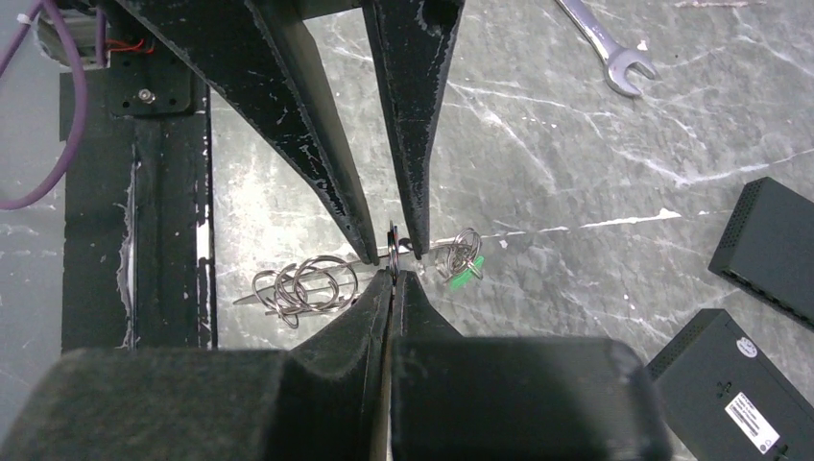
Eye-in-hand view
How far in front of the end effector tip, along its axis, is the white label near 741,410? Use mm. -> 25 mm
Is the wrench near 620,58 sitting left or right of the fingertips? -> right
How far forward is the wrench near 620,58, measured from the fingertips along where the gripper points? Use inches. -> 12.5 in
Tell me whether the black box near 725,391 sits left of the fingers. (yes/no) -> no
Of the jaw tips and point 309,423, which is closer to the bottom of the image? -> point 309,423
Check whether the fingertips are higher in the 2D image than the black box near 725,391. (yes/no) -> yes
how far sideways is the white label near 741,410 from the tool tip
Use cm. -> right by 27.8 cm
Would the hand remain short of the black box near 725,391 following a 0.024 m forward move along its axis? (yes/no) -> yes
